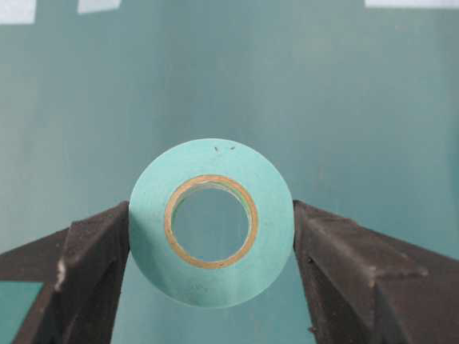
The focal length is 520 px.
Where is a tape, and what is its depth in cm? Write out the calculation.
Position in the image: (227, 166)
Edge pixels: (209, 139), (213, 306)
Apparent span = sqrt((213 - 209)**2 + (306 - 139)**2) = 167 px
Physical span ~ 5.3 cm
Distance from the camera = focal length * physical span / apparent span = 520 * 5.3 / 167 = 16.5 cm
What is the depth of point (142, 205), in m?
0.160
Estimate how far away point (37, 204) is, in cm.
27.7
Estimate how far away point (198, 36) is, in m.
0.298
